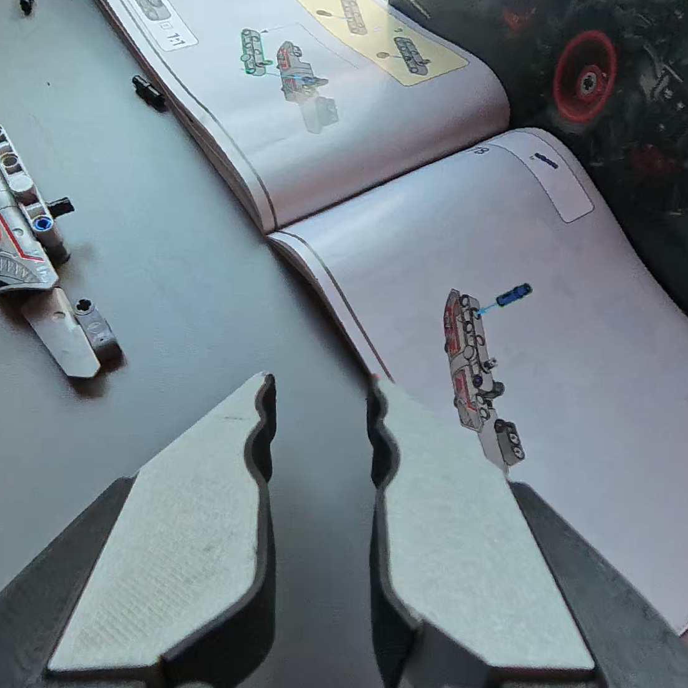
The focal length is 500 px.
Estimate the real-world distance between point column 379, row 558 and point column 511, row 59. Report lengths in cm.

22.8 centimetres

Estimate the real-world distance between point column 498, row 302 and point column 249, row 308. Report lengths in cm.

9.3 centimetres

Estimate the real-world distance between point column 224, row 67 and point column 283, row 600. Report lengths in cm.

22.1 centimetres

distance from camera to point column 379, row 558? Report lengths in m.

0.074 metres

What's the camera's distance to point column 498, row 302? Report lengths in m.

0.196 metres

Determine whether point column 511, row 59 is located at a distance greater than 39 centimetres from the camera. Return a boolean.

false

